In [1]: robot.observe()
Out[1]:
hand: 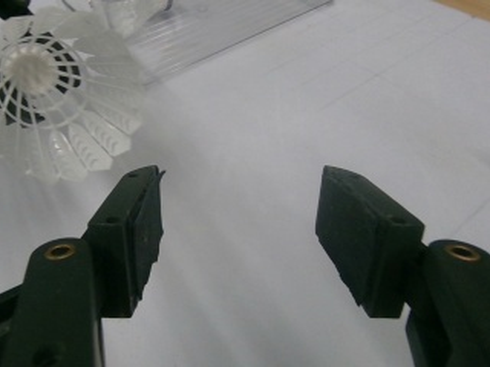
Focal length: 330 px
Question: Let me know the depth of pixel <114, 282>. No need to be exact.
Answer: Its depth is about 3 inches.

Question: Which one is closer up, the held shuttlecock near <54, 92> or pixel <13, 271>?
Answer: The held shuttlecock near <54, 92>, by the look of it.

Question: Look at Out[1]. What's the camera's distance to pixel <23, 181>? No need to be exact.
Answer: 8 inches or so.

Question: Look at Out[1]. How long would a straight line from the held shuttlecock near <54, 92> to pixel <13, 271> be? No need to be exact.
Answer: Best guess: 4 inches.

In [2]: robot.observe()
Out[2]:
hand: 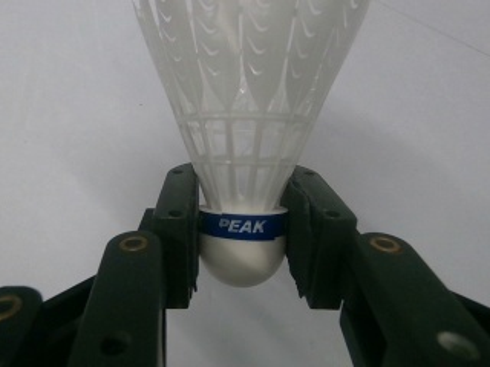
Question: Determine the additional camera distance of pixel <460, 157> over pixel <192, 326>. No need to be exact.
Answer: About 1 inch.

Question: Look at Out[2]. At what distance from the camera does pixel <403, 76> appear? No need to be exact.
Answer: Looks like 7 inches.

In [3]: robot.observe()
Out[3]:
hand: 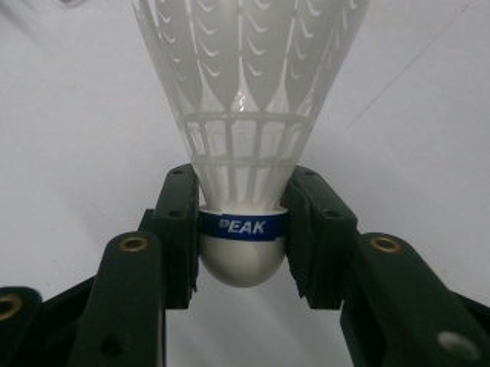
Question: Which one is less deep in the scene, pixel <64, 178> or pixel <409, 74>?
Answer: Pixel <64, 178> is nearer the lens.

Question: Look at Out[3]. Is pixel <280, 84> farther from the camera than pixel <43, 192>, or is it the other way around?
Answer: Pixel <43, 192> lies farther out.

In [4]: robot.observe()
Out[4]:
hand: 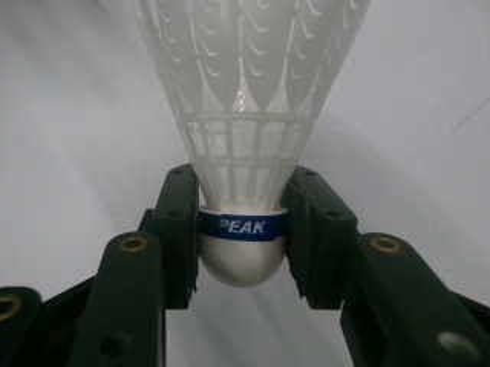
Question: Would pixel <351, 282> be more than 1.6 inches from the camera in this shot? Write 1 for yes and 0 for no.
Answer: 1

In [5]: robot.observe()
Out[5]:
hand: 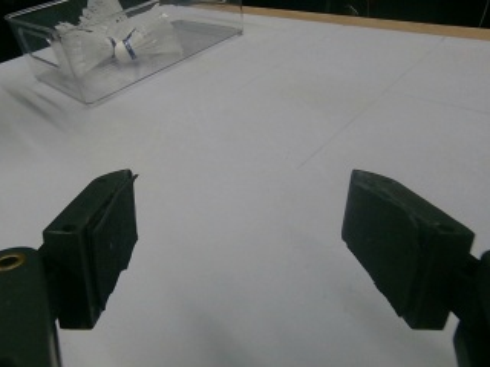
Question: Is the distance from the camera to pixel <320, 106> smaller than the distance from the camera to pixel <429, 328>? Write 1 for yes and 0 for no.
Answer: 0

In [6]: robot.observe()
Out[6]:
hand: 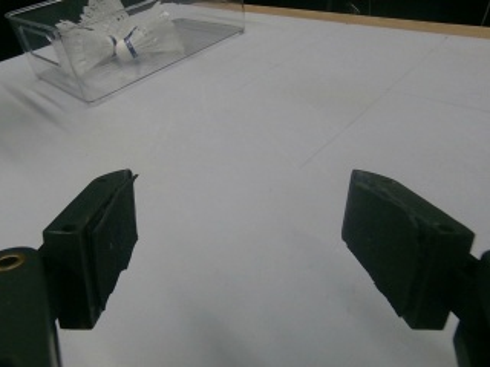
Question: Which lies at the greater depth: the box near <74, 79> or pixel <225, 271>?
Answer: My answer is the box near <74, 79>.

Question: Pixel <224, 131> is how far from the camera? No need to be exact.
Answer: 11 inches, roughly.

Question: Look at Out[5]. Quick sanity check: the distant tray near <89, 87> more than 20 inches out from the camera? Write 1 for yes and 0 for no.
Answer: 0

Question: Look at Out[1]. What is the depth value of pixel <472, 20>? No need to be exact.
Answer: It's roughly 13 inches from the lens.

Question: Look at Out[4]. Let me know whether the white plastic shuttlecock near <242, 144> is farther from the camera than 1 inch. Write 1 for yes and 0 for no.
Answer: 1

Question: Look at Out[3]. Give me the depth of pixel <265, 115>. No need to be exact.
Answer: Estimated at 3 inches.

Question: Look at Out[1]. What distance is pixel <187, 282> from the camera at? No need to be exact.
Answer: 7 inches.

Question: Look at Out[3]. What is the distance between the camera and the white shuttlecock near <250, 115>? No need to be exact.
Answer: The camera is 3 inches from the white shuttlecock near <250, 115>.

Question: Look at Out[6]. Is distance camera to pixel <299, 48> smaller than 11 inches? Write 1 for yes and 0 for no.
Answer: 0

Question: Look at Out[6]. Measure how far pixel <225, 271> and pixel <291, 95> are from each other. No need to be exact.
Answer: They're about 8 inches apart.

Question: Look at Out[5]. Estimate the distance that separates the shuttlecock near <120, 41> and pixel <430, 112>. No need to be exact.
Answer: Roughly 11 inches.

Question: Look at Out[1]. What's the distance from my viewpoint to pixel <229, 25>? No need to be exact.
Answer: I'd say 13 inches.

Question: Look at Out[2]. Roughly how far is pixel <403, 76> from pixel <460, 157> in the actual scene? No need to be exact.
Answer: I'd say 2 inches.

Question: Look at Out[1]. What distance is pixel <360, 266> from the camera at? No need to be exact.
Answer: Approximately 3 inches.

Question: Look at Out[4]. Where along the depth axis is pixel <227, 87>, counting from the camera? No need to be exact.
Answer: Estimated at 3 inches.

